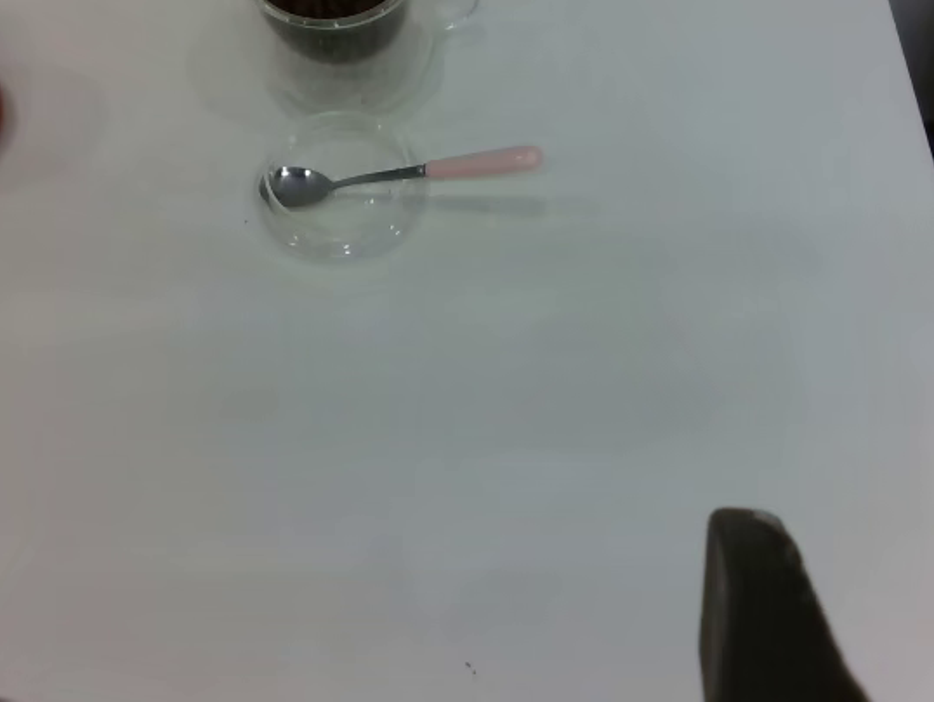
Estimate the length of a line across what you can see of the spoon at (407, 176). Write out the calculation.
Actual size: about 14.5 cm
Endpoints: (260, 190), (537, 165)
Apparent size = sqrt((537 - 260)^2 + (190 - 165)^2) = 278 px
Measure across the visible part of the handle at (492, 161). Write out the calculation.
Actual size: about 6.3 cm
Endpoints: (425, 170), (542, 156)
Apparent size = sqrt((542 - 425)^2 + (170 - 156)^2) = 118 px
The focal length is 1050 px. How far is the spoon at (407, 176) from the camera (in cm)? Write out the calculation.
Depth = focal length * actual size / apparent size = 1050 * 14.5 / 278 = 54.8 cm
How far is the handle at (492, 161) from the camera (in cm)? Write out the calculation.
Depth = focal length * actual size / apparent size = 1050 * 6.3 / 118 = 56.1 cm
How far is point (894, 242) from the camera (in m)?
0.546
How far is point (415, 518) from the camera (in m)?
0.474
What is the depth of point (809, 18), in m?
0.615
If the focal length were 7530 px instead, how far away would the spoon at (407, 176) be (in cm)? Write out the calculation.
Depth = focal length * actual size / apparent size = 7530 * 14.5 / 278 = 392.8 cm
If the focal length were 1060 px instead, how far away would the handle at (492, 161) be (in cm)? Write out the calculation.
Depth = focal length * actual size / apparent size = 1060 * 6.3 / 118 = 56.6 cm
